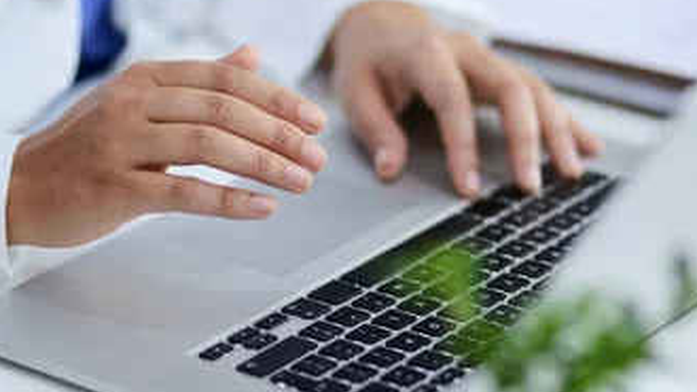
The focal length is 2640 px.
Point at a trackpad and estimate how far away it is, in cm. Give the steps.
Position in the image: (295, 225)
Endpoints: (155, 236), (420, 200)
Size in the image = √((420 - 155)² + (236 - 200)²) = 267 px
Physical size ≈ 13.3 cm
Distance = focal length × physical size / size in the image = 2640 × 13.3 / 267 = 131.5 cm
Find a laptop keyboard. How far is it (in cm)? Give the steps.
Position in the image: (401, 314)
Endpoints: (253, 378), (613, 187)
Size in the image = √((613 - 253)² + (378 - 187)²) = 408 px
Physical size ≈ 18.7 cm
Distance = focal length × physical size / size in the image = 2640 × 18.7 / 408 = 121.0 cm
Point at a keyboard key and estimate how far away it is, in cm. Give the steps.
Position in the image: (278, 357)
Endpoints: (238, 369), (310, 342)
Size in the image = √((310 - 238)² + (369 - 342)²) = 77 px
Physical size ≈ 3.4 cm
Distance = focal length × physical size / size in the image = 2640 × 3.4 / 77 = 116.6 cm
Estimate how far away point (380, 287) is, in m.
1.238
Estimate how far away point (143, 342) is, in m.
1.191
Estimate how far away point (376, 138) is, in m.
1.414
